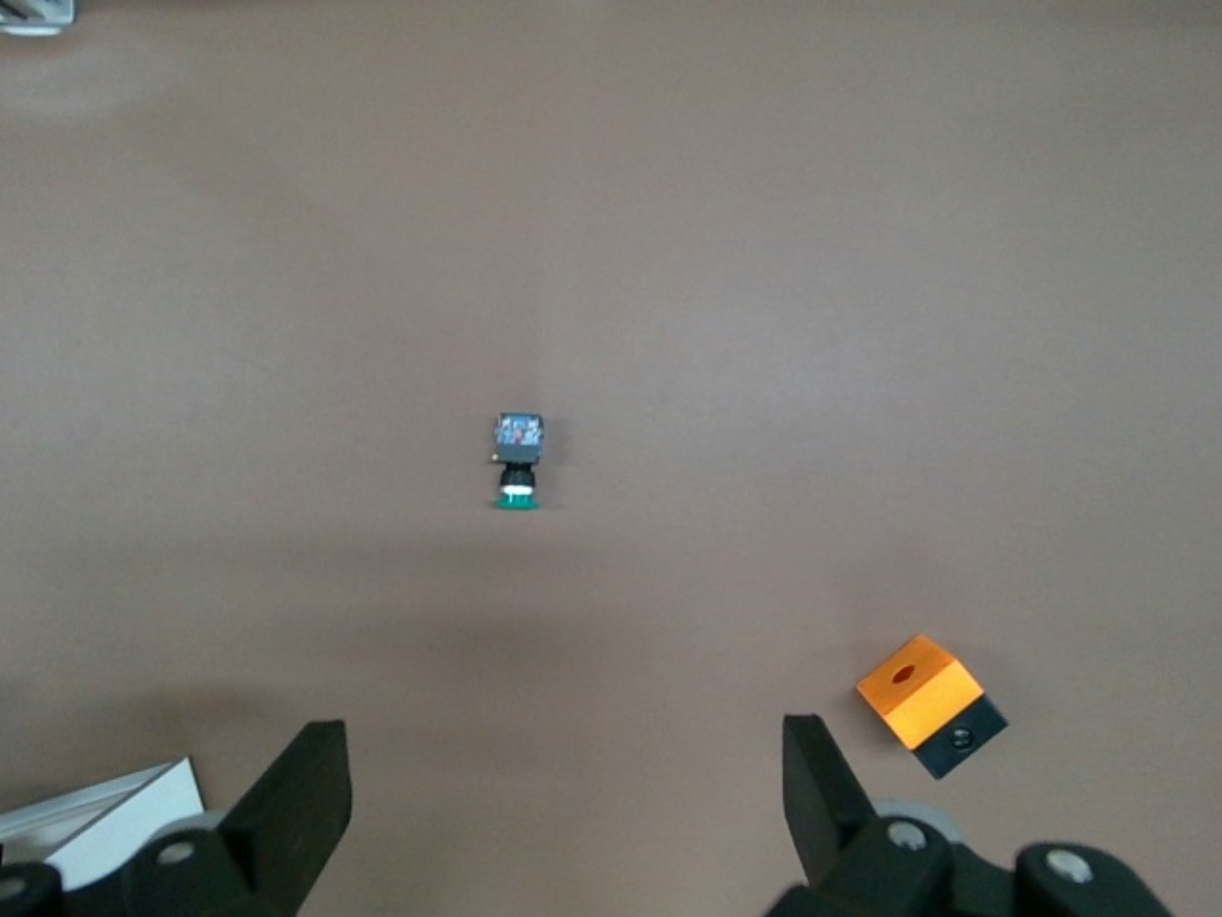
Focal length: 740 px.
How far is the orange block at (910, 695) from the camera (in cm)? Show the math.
Real span ≈ 6.9 cm
Edge pixels: (885, 717), (956, 659)
Apparent span = √((956 - 885)² + (717 - 659)²) = 92 px
Distance from the camera = focal length · real span / apparent span = 740 · 6.9 / 92 = 55.5 cm
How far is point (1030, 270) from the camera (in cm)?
61.0
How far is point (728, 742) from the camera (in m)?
0.636
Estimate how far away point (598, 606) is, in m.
0.635
